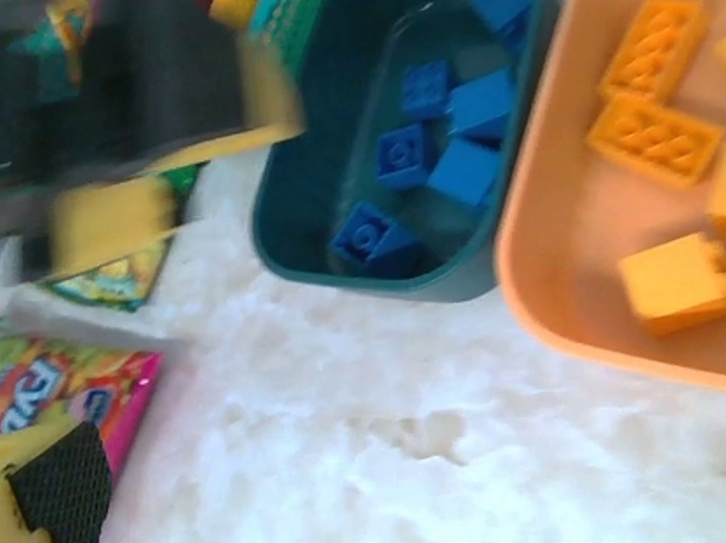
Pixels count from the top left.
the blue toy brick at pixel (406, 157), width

Around 3.8 centimeters.

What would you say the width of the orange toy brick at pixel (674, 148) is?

Around 3.6 centimeters.

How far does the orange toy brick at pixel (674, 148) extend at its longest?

Around 6.4 centimeters.

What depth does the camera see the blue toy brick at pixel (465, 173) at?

Around 38.7 centimeters.

